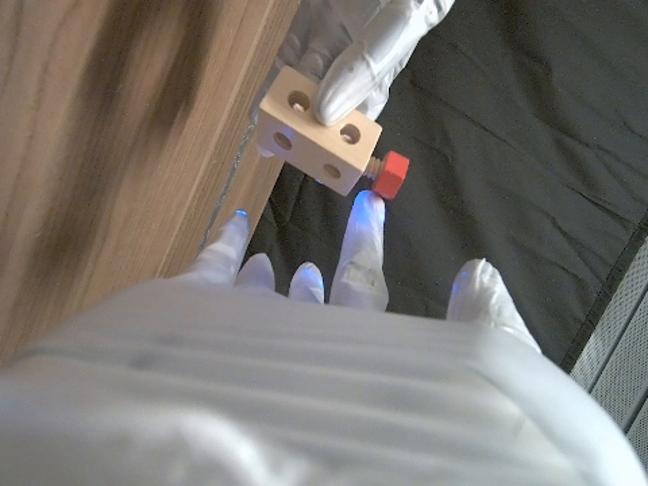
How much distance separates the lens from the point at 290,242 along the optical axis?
701 mm

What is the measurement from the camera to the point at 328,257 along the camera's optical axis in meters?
0.701

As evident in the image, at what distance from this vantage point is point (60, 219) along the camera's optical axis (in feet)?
0.670

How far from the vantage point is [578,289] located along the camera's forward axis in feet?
2.308

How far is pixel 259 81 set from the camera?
0.392 metres

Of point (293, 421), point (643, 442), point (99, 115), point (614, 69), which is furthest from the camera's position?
point (643, 442)

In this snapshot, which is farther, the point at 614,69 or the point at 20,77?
the point at 614,69

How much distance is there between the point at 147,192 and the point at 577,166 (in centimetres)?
85.6

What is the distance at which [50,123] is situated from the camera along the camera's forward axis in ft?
0.568

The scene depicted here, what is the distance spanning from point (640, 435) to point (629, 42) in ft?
4.143

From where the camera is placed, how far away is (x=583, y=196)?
69.0cm

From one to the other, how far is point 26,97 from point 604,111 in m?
0.961

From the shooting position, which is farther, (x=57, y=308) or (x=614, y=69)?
(x=614, y=69)

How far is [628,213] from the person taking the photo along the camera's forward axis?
0.692m

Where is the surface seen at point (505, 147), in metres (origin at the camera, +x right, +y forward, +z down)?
(0.414, 0.683, -0.199)

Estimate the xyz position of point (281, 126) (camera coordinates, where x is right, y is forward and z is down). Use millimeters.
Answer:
(-22, 156, -55)

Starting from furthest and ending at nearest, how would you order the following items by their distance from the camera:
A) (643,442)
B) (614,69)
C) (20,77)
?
(643,442)
(614,69)
(20,77)

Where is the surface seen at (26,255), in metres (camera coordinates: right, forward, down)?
(-0.188, 0.193, 0.008)

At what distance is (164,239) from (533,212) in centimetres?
75.8

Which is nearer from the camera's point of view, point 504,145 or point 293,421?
point 293,421

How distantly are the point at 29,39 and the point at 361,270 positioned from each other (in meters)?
0.185

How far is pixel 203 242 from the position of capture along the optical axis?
1.454 ft
